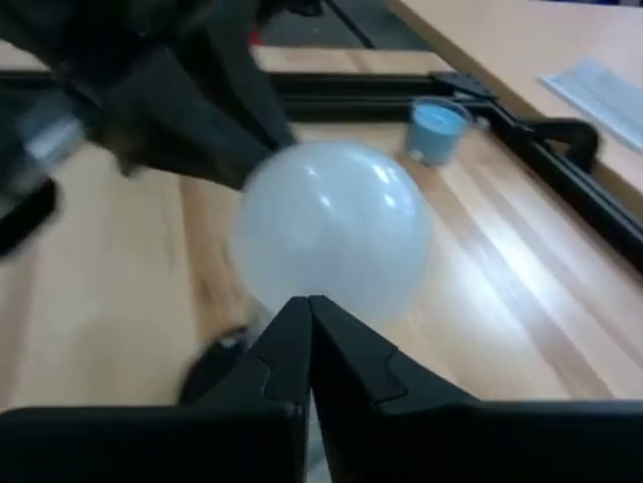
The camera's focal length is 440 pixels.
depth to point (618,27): 33 in
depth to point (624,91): 21 in
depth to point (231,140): 6 in
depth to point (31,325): 9 in
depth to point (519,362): 11 in
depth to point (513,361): 11 in
